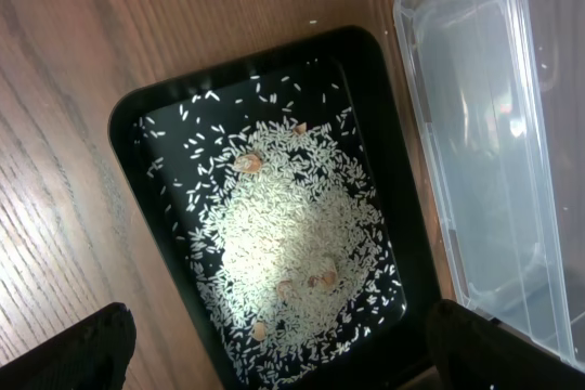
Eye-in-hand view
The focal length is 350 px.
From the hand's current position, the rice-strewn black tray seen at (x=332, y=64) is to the right.
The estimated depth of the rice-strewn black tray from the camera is 277 mm.
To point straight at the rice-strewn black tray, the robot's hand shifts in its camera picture up.
